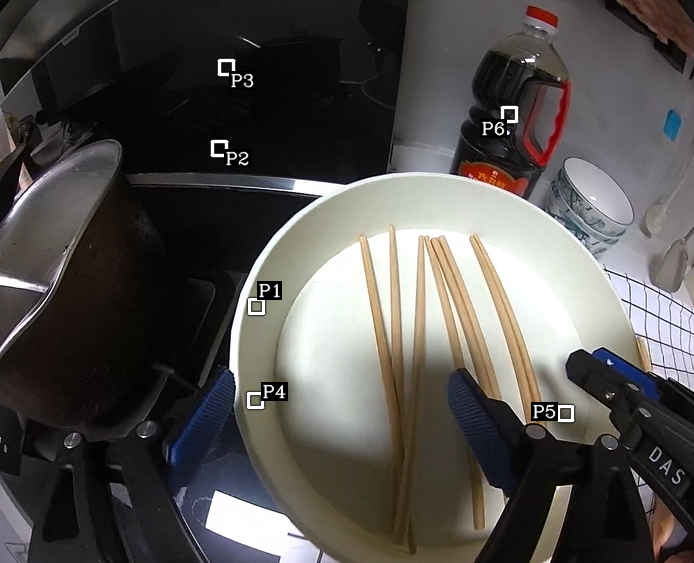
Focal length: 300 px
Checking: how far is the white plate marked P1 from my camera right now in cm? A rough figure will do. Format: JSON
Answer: {"answer_cm": 16}
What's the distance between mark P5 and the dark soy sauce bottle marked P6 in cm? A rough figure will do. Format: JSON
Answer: {"answer_cm": 26}
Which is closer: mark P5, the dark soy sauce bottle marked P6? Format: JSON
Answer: {"answer": "mark P5"}
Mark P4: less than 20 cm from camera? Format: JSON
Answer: {"answer": true}
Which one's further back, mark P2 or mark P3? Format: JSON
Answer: {"answer": "mark P2"}
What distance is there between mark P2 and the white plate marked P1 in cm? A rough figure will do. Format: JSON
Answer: {"answer_cm": 26}
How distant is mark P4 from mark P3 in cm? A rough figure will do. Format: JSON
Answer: {"answer_cm": 31}
